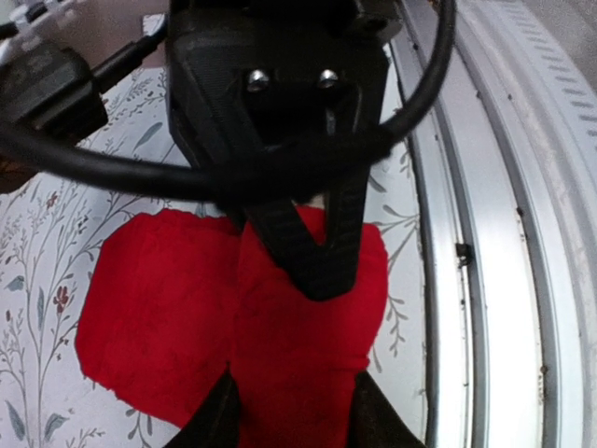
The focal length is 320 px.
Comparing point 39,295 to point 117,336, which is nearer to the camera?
point 117,336

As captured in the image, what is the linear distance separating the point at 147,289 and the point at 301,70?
104mm

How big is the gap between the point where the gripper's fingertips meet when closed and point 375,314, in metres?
0.033

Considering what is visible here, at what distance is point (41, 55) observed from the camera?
0.062m

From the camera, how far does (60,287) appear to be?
5.81 inches

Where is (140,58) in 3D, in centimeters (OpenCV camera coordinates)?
(-5.2, -5.4, 8.8)

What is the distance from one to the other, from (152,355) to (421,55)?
0.212 metres

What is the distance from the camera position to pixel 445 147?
0.133m

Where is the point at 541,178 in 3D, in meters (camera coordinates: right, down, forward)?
(0.109, -0.018, 0.112)

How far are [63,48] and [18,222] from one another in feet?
0.689

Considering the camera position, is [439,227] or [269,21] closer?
[269,21]

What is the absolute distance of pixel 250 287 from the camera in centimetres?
9.1

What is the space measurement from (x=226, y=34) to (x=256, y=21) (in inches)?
0.40

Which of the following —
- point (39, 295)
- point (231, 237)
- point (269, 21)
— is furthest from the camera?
point (39, 295)

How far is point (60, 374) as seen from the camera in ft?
0.398

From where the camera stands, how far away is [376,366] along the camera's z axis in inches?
3.85

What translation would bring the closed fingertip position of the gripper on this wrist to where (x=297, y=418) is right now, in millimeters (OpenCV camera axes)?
(0, -1, -22)

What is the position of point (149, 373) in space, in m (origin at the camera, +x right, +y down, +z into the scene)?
(-0.057, 0.060, 0.106)

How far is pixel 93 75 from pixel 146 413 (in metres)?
0.122

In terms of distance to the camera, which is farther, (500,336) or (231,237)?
(231,237)

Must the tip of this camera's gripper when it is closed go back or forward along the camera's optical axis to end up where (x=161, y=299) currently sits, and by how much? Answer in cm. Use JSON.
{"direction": "forward", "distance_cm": 2.6}

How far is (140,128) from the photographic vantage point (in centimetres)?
19.6

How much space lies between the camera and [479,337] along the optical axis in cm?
9.3

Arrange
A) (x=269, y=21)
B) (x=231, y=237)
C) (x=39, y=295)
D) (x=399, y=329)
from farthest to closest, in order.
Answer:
1. (x=39, y=295)
2. (x=231, y=237)
3. (x=399, y=329)
4. (x=269, y=21)

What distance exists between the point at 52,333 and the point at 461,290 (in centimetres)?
20.2

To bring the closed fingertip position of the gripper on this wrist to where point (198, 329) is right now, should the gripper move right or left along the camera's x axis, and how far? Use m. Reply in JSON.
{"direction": "left", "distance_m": 0.037}

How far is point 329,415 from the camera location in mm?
73
